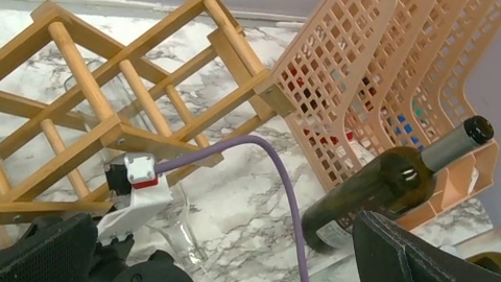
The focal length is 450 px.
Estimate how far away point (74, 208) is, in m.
0.405
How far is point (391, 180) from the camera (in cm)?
49.1
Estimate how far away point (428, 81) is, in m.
0.764
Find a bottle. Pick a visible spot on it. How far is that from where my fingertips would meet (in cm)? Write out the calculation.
Where the fingertips would meet: at (223, 221), depth ~ 14.9 cm
Bottle: at (389, 187), depth ~ 49.3 cm
Ahead = object depth - fingertip depth = 49.3 - 14.9 = 34.4 cm
Right of the fingertips ~ 16.5 cm
Down from the fingertips ~ 0.7 cm
Distance = sqrt(ahead**2 + right**2 + down**2) = sqrt(34.4**2 + 16.5**2 + 0.7**2) = 38.2 cm
